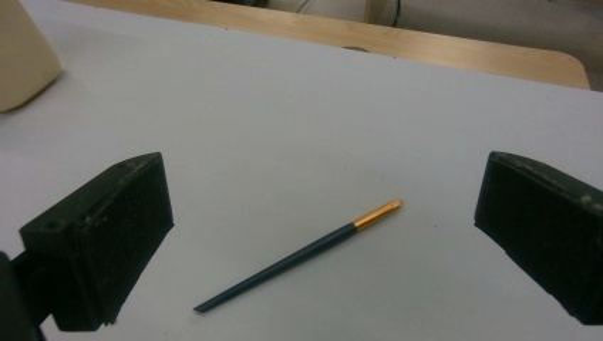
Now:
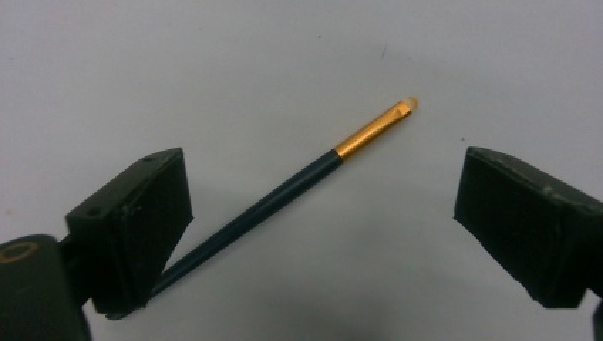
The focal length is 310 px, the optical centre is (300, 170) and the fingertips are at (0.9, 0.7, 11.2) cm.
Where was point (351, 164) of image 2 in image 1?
[363, 233]
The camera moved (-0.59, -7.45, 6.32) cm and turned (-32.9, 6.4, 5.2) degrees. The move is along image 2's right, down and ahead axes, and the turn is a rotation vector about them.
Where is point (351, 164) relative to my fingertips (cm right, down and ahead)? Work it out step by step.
In image 1: (363, 233)
Lens distortion: small
Corrected for the turn = (363, 233) rotated by (32.9, -6.4, -5.2) degrees = (326, 44)
Parallax in y = 44 - 164 = -120 px
Pixels from centre = 44 - 170 = -126 px
Depth = (focal length × move down - pixels from centre × move ahead) / parallax = (310 × (-7.45) - (-126) × 6.32) / (-120) = (-2309.5 - (-796.32)) / (-120) = -1513.18 / (-120) = 12.6 cm
Right of the camera = (x - centre x) × depth / focal length = (351 - 300) × 12.6 / 310 = 2.1 cm
Down from the camera = (y - centre y) × depth / focal length = (164 - 170) × 12.6 / 310 = -0.2 cm
From the fingertips = (right, down, depth) - fingertips = (2.1, -0.2, 12.6) - (0.9, 0.7, 11.2) = (1.2, -0.9, 1.4) cm
Between the fingers? no
